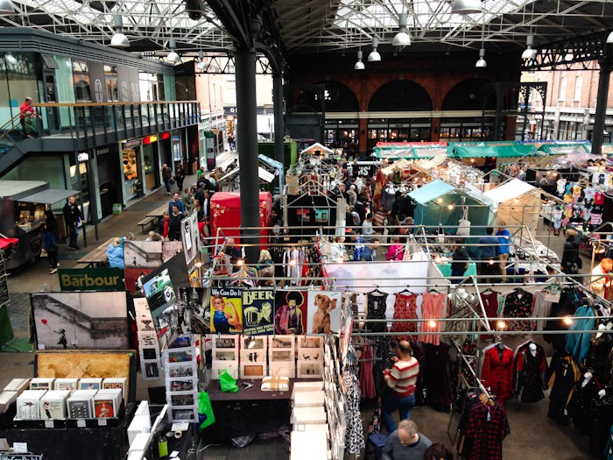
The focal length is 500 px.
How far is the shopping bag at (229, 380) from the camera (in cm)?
727.7
